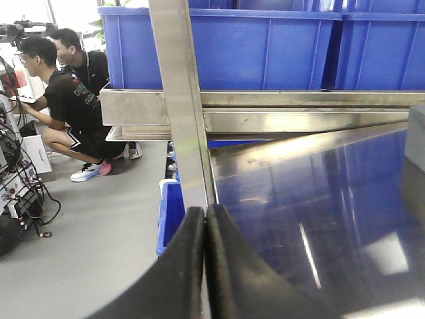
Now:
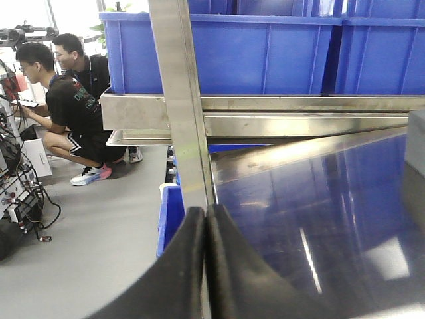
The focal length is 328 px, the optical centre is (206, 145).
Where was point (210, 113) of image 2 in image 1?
[209, 108]
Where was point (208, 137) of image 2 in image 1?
[207, 132]
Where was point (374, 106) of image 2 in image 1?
[374, 102]
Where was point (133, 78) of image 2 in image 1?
[132, 74]
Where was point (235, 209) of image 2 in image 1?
[234, 204]
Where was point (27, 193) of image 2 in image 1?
[27, 189]
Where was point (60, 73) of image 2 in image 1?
[59, 69]
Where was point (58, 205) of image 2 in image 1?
[58, 201]
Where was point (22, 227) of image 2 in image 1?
[22, 223]
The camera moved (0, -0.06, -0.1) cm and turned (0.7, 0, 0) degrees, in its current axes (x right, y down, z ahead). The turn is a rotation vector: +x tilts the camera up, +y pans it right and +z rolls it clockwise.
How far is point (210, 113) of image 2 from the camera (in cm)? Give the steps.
In image 1: (209, 108)
Lens distortion: small
With the camera's turn undone = (209, 108) rotated by (-0.7, 0, 0) degrees = (209, 112)
Shift in x = 209 - 210 = -1 px, too small to triangulate
Depth by eye ≈ 63.5 cm
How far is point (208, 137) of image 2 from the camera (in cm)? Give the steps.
In image 1: (207, 132)
Lens distortion: small
With the camera's turn undone = (207, 132) rotated by (-0.7, 0, 0) degrees = (207, 136)
Shift in x = 207 - 208 = -1 px, too small to triangulate
Depth by eye ≈ 64.2 cm
